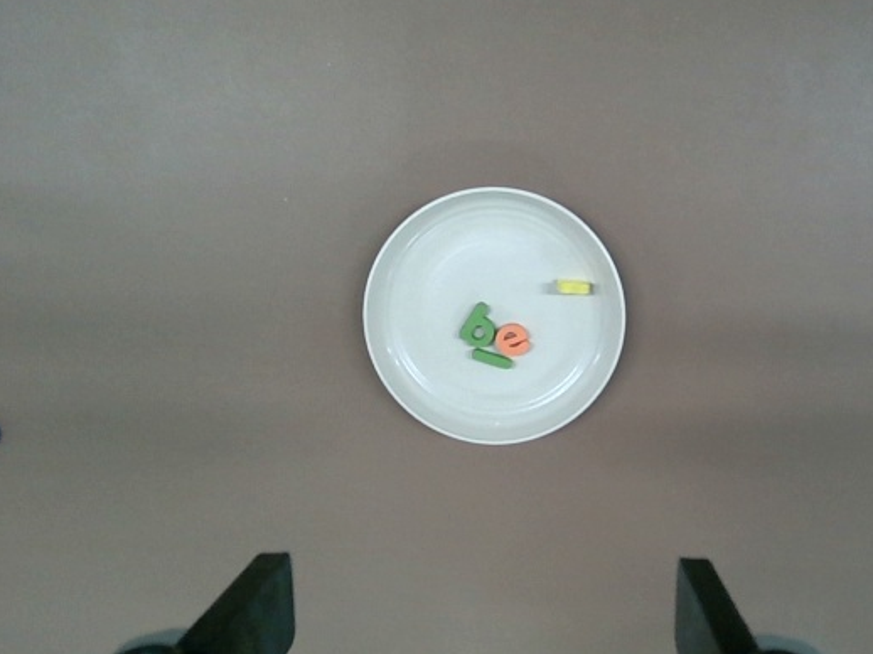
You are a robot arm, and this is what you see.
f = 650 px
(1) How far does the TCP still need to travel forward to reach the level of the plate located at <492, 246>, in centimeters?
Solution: 34.7
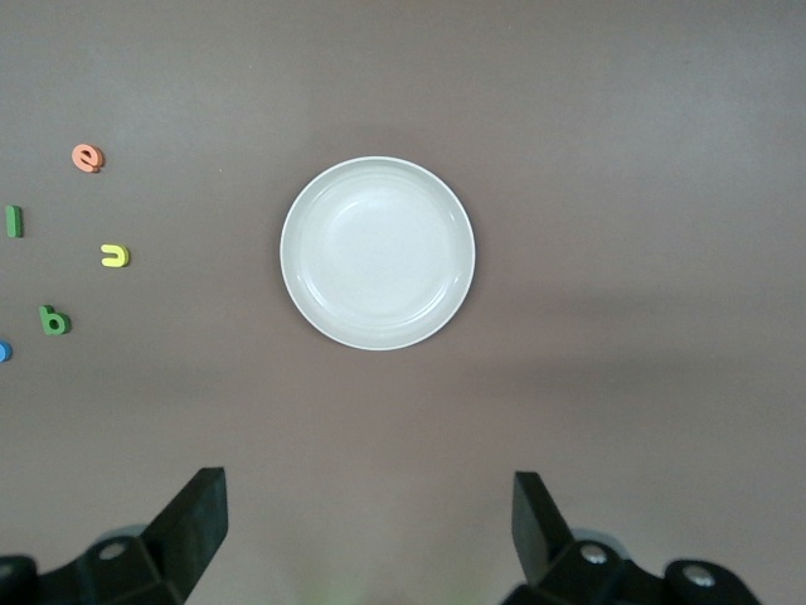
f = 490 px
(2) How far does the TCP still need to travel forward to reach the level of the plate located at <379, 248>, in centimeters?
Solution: 36.0
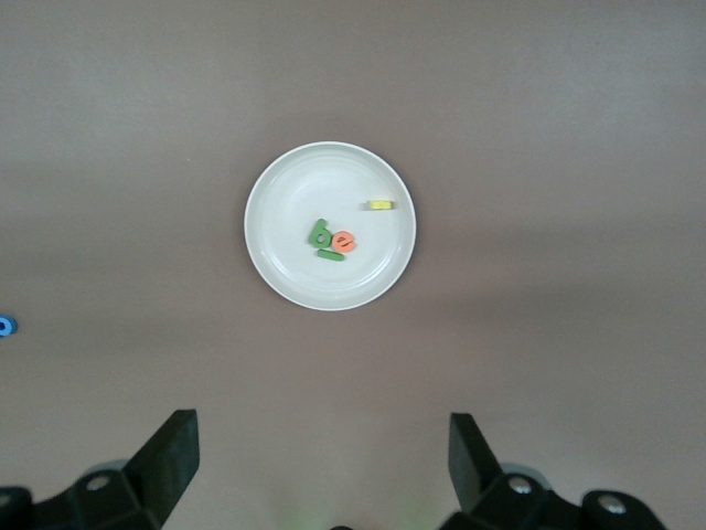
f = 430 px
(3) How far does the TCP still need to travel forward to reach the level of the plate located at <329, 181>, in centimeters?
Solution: 34.9
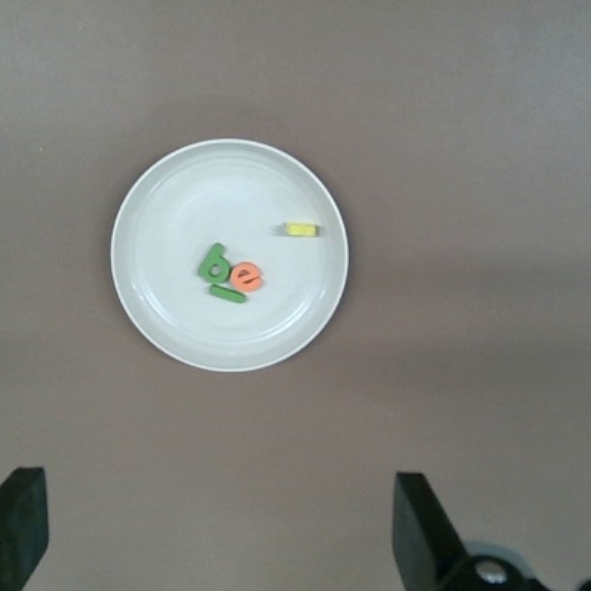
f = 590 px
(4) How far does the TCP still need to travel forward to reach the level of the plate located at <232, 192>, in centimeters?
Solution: 34.6
